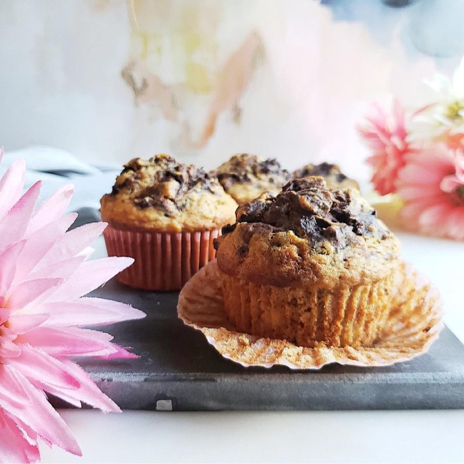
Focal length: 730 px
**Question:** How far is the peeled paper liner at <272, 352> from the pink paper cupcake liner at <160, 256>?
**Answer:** 0.110 meters

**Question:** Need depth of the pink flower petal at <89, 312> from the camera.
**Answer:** 0.258 meters

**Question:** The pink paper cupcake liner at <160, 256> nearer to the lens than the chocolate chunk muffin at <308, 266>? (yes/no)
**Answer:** no

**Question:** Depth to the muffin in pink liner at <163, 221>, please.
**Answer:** 0.372 meters

